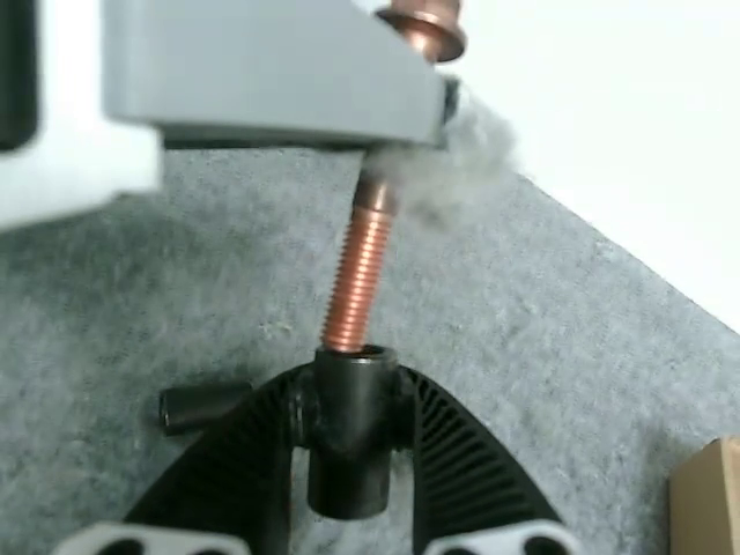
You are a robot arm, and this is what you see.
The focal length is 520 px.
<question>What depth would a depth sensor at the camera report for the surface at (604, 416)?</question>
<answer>29.4 cm.</answer>
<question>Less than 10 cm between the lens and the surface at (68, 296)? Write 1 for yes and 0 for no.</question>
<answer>0</answer>
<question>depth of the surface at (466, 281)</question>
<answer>33.5 cm.</answer>
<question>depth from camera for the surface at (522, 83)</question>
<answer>45.3 cm.</answer>
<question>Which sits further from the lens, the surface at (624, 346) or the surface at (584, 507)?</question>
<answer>The surface at (624, 346).</answer>
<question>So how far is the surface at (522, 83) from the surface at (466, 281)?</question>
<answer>21.8 cm.</answer>
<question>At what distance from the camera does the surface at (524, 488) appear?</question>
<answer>8.5 cm.</answer>
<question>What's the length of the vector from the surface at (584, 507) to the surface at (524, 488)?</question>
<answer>18.9 cm.</answer>
